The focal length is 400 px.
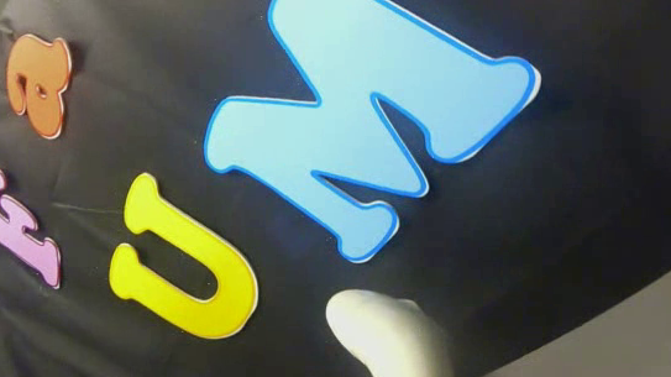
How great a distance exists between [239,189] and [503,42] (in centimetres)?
38.0

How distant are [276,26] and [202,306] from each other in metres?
0.503

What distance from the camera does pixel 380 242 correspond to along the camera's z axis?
1.666ft

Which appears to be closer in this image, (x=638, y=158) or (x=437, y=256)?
(x=638, y=158)

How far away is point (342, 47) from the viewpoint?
16.70 inches

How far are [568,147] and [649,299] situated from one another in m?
0.291

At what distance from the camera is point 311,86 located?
0.453 metres

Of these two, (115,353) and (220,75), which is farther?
(115,353)

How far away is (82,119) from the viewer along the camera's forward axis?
0.574 m

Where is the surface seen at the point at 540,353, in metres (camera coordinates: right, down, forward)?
(0.111, 0.099, 0.182)

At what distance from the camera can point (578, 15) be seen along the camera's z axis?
0.330 m

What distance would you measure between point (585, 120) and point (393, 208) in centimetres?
25.4

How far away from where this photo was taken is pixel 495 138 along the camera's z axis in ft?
1.358

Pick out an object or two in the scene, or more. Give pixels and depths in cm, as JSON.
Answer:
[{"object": "black cloth wall", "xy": [644, 134], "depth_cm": 35.1}]

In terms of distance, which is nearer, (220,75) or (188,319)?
(220,75)

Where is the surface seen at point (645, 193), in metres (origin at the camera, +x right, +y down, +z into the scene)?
(0.353, -0.014, 0.372)

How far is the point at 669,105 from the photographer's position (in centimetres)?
32.8

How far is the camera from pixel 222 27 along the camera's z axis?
1.488 feet
